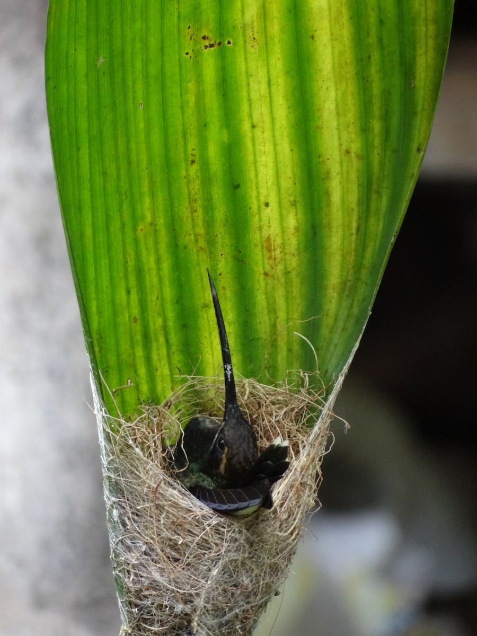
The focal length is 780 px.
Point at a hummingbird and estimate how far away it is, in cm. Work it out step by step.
Position in the image: (227, 451)
Endpoints: (208, 271), (236, 514)
Apparent span = √((236 − 208)² + (514 − 271)²) = 245 px
Physical span ≈ 5.2 cm
Distance = focal length × physical span ÷ apparent span = 780 × 5.2 ÷ 245 = 16.6 cm
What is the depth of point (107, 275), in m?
0.181
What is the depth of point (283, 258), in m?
0.180
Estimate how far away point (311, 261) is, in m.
0.179
